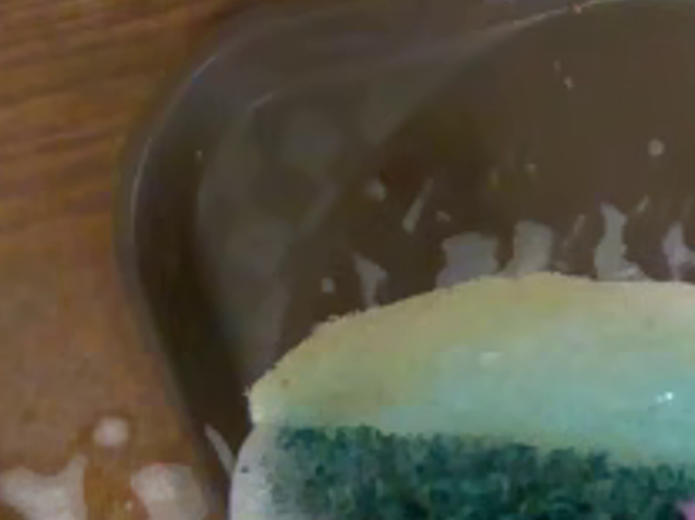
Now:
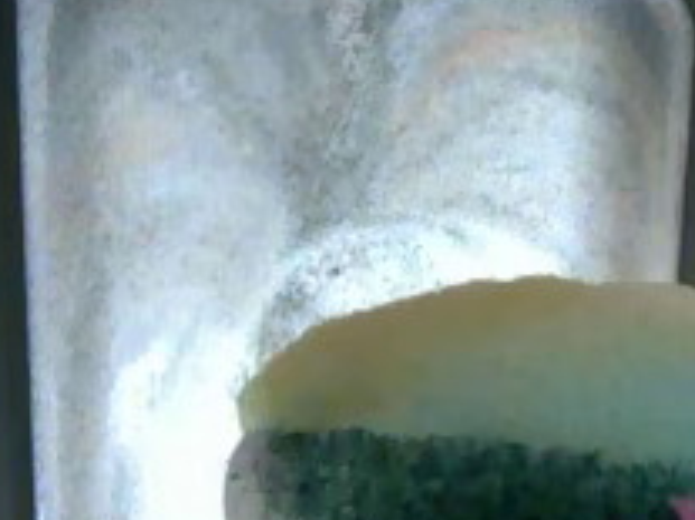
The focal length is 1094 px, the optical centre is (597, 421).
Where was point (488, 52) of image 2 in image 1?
out of view
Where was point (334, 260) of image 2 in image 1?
out of view
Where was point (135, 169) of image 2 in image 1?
out of view
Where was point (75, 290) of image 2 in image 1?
out of view
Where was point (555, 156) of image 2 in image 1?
out of view
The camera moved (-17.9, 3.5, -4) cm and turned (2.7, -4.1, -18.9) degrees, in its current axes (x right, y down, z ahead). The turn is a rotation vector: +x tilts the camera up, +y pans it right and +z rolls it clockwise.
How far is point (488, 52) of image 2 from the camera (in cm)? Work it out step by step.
In image 1: out of view, so can't triangulate
Depth ≈ 27.9 cm
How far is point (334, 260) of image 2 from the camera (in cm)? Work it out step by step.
In image 1: out of view, so can't triangulate
Depth ≈ 29.0 cm
